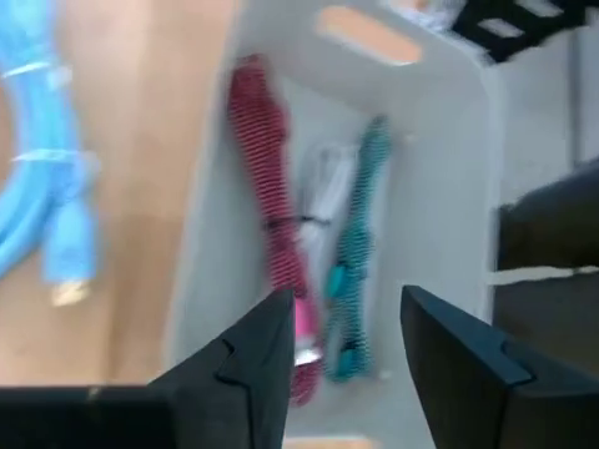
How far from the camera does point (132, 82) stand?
8.01 inches

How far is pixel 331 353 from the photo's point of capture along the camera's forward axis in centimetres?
22.6

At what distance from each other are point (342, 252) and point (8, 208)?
0.528 ft

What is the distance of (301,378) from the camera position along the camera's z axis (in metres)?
0.188

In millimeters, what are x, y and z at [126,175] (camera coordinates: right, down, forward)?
(-84, -24, 197)

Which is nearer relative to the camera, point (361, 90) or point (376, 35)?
point (376, 35)

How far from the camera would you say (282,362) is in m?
0.082

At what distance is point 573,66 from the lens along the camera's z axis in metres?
1.863

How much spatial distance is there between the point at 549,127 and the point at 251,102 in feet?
6.258

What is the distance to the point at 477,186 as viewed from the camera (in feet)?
0.660

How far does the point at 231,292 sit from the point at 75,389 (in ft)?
0.552

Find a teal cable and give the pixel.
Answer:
(355, 251)

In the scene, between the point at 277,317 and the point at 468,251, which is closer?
the point at 277,317

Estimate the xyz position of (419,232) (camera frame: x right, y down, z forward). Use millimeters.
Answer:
(69, 5, 229)

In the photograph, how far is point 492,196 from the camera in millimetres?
194

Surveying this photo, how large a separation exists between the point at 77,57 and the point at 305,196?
130 millimetres

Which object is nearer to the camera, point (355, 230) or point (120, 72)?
point (120, 72)

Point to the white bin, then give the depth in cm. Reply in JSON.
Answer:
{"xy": [462, 187], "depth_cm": 21.0}

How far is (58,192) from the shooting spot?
0.171 meters
